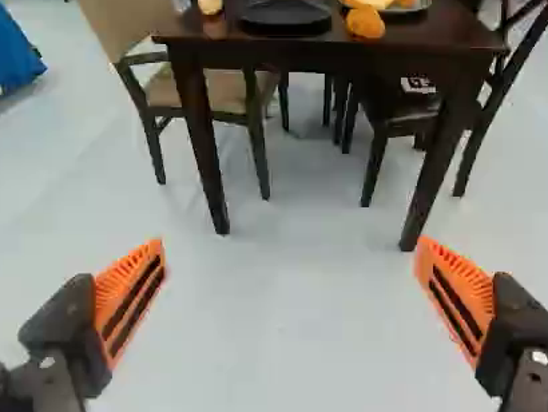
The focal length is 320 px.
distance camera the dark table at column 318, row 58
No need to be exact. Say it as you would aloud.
sixty-eight centimetres
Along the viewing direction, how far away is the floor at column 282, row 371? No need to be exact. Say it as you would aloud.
ninety centimetres
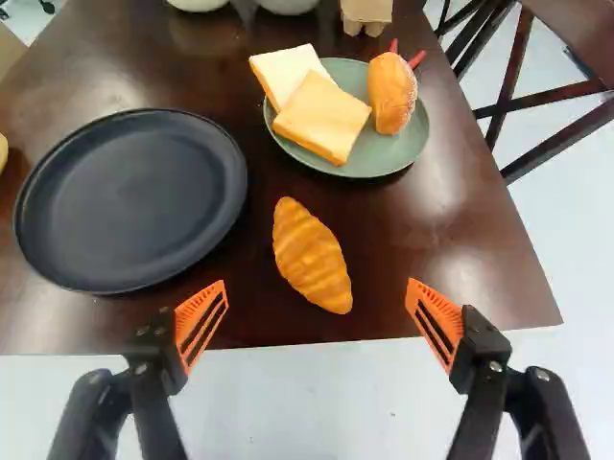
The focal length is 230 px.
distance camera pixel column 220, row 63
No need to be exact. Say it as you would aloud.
thirty-nine centimetres
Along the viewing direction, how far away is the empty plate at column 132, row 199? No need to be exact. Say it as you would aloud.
twenty-seven centimetres
